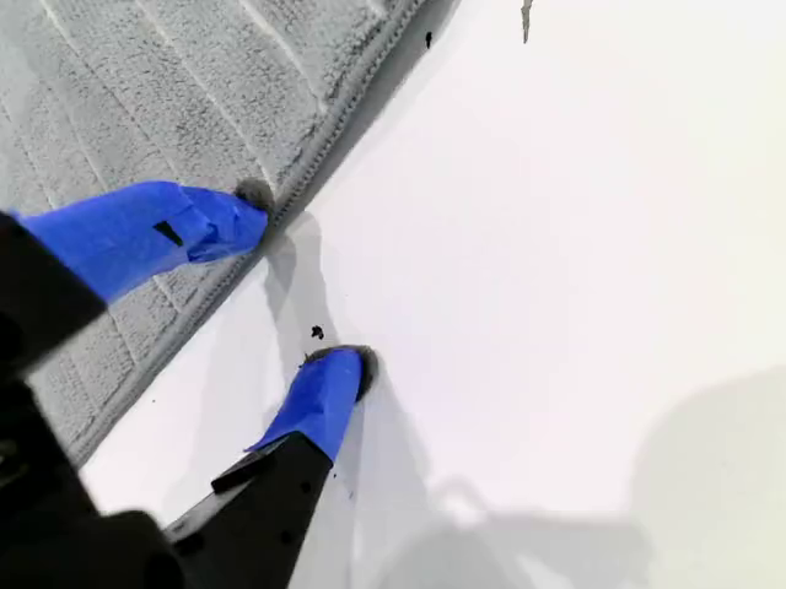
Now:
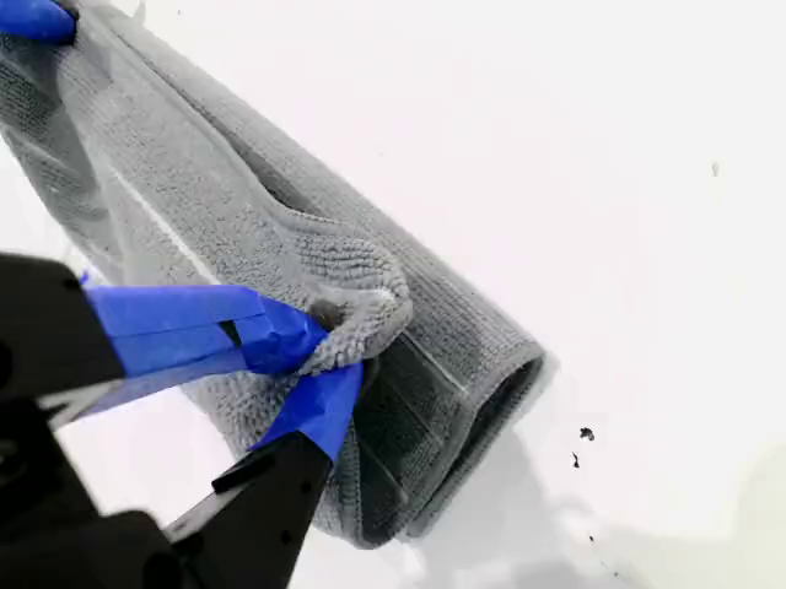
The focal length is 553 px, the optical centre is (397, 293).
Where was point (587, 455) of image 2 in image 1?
hidden
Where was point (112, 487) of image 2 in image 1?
out of view
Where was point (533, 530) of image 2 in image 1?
hidden
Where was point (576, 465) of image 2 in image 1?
hidden
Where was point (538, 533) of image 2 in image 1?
hidden
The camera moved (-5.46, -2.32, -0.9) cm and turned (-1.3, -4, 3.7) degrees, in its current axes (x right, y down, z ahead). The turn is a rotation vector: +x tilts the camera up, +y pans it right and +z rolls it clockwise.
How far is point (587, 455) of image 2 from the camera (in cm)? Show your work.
Same point in image 1: hidden, so can't triangulate
Depth by eye ≈ 15.2 cm
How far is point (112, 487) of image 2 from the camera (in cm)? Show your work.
Same point in image 1: out of view, so can't triangulate
Depth by eye ≈ 28.4 cm
